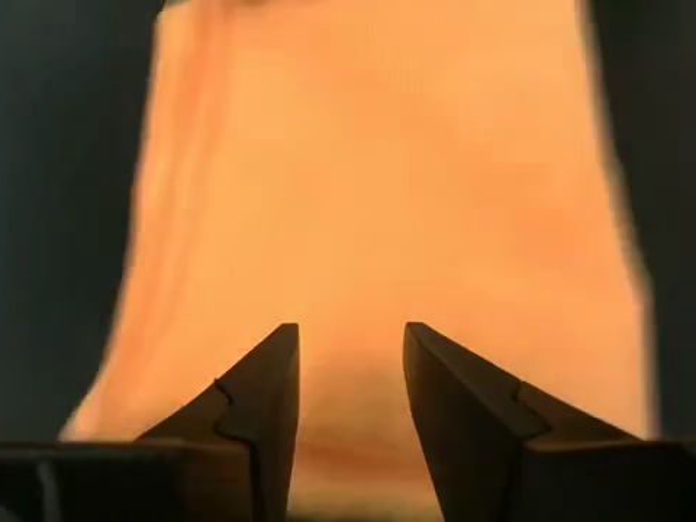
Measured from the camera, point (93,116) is 19.1 cm away.
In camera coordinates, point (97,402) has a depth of 15.3 cm.
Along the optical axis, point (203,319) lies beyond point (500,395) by 7.8 cm.
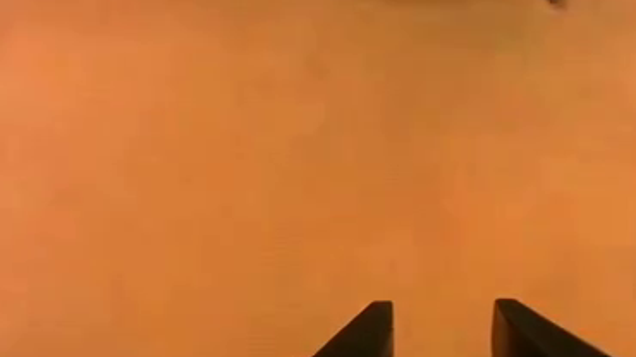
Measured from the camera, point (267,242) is 15.9 cm away.
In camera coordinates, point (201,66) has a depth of 19.5 cm.
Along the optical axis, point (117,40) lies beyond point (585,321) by 6.5 cm.
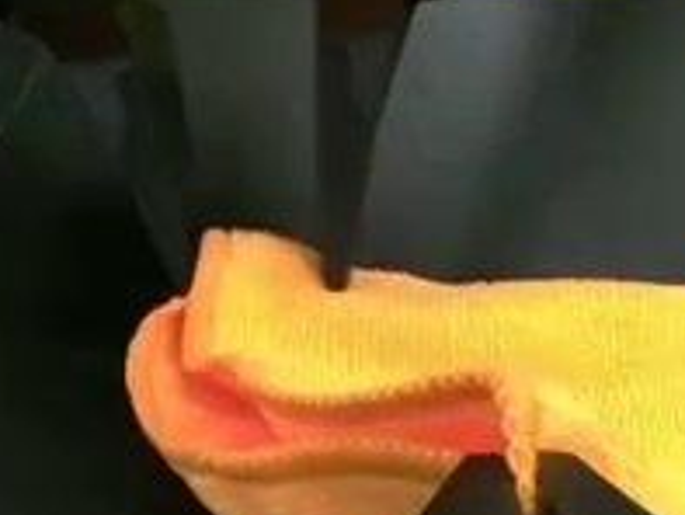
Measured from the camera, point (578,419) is 22.8 cm away.
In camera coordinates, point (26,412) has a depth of 23.5 cm.
